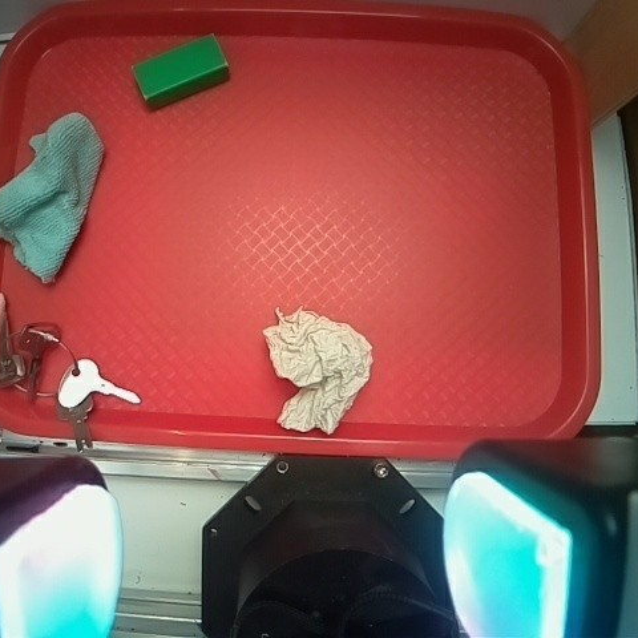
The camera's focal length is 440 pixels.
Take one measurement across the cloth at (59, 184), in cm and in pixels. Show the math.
Actual size ≈ 9.5 cm
Edge pixels: (14, 248), (96, 134)
Apparent size = √((96 - 14)² + (248 - 134)²) = 140 px
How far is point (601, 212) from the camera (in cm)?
30.3
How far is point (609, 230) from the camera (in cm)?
30.2
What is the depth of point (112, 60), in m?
0.309
